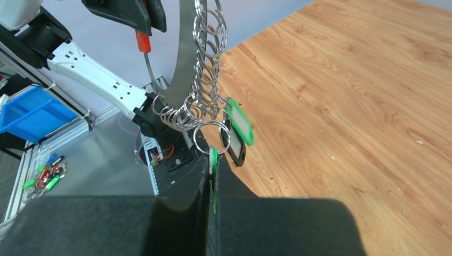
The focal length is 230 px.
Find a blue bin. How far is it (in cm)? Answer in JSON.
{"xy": [35, 114], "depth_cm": 78.2}
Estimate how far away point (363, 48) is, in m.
0.60
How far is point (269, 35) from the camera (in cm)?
77.3
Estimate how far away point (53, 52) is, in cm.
44.2
